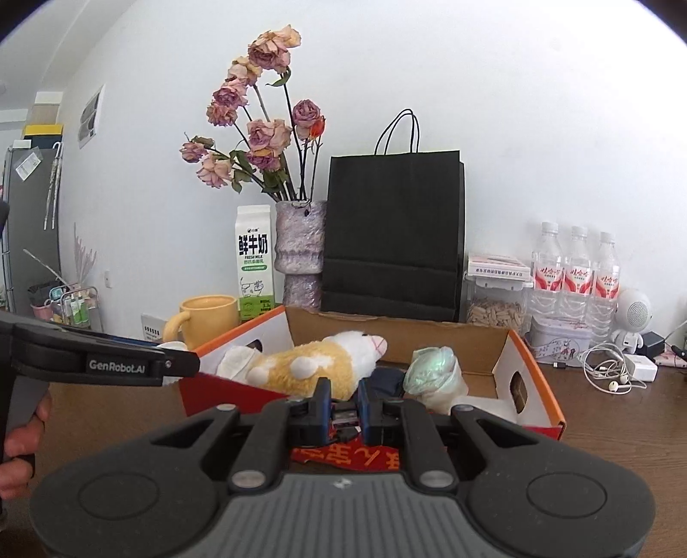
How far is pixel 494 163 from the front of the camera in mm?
524

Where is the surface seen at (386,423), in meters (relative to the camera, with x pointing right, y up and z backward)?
(0.013, -0.034, -0.093)

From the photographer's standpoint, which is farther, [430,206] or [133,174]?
[133,174]

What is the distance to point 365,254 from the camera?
0.576m

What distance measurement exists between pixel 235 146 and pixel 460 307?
28.89 inches

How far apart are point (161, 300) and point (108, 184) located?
755 mm

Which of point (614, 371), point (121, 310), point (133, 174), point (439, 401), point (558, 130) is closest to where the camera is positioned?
point (439, 401)

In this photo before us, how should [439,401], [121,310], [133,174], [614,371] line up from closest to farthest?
[439,401]
[614,371]
[133,174]
[121,310]

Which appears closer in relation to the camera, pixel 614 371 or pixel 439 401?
pixel 439 401

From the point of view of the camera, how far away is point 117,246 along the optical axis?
47.61 inches

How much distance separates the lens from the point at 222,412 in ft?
0.279

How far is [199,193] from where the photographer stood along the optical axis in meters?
0.889

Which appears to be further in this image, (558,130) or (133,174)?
(133,174)

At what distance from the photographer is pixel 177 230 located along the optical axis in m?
0.970

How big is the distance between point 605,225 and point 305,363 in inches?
23.84

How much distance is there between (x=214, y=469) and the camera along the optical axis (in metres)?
0.065

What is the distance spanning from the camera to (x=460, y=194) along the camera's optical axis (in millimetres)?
471

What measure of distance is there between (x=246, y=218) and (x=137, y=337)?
1.057 metres

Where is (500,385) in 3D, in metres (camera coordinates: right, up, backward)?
(0.193, -0.093, -0.354)

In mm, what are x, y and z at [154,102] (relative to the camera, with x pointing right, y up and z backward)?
(-777, 850, -928)

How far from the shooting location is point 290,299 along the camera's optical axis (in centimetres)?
67.3

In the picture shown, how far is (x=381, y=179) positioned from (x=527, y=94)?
0.369 m

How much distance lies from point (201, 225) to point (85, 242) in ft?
4.014
